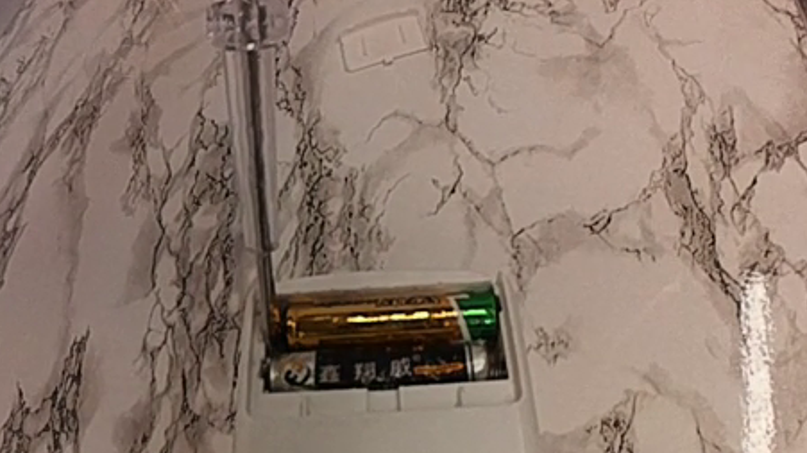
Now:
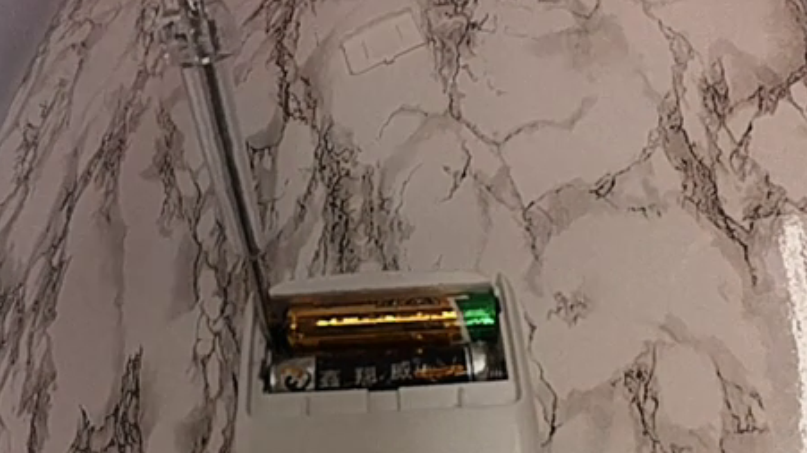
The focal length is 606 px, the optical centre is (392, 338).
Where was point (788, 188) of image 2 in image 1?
[786, 249]
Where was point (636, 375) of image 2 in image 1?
[613, 423]
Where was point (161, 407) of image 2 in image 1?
[103, 397]
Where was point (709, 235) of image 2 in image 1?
[702, 287]
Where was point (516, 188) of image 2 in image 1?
[506, 213]
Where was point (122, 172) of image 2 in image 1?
[91, 141]
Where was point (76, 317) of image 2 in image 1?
[23, 289]
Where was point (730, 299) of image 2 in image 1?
[718, 356]
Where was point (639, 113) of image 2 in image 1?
[643, 152]
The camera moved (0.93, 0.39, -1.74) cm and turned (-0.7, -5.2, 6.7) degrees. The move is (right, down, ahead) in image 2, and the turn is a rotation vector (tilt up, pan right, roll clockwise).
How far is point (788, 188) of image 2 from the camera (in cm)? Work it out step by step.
Same point in image 1: (786, 249)
Lens distortion: too large to triangulate
Estimated depth ≈ 22.3 cm
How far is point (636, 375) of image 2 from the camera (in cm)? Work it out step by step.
Same point in image 1: (613, 423)
Lens distortion: too large to triangulate
Estimated depth ≈ 22.6 cm
